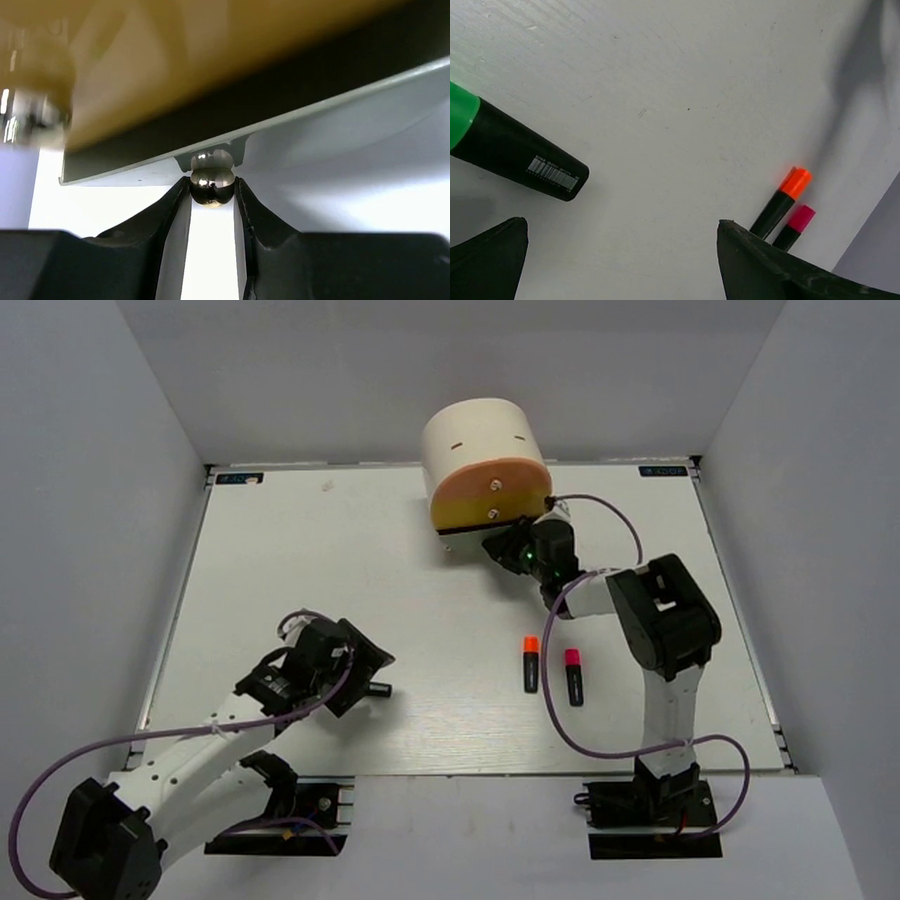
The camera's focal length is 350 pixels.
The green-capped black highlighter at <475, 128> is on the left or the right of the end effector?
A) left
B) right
A) left
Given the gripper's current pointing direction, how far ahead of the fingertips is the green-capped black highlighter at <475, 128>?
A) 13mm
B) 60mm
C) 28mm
C) 28mm
